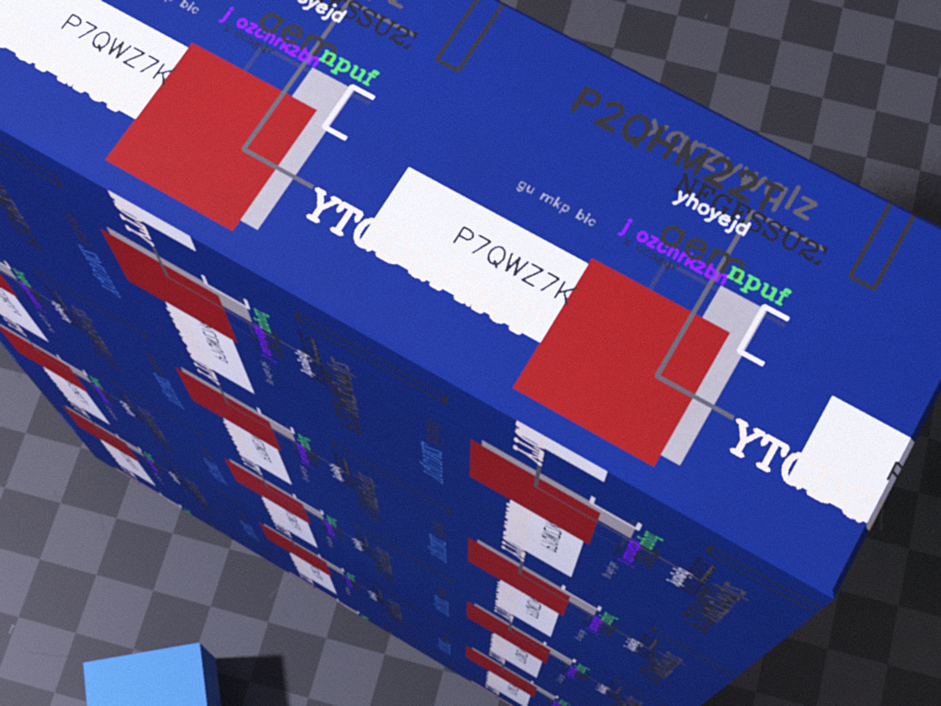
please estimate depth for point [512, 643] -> I'd estimate 14.3 inches.
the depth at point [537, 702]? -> About 16.9 inches.
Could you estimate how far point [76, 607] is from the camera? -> The depth is 18.8 inches.
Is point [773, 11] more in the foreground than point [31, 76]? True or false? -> False
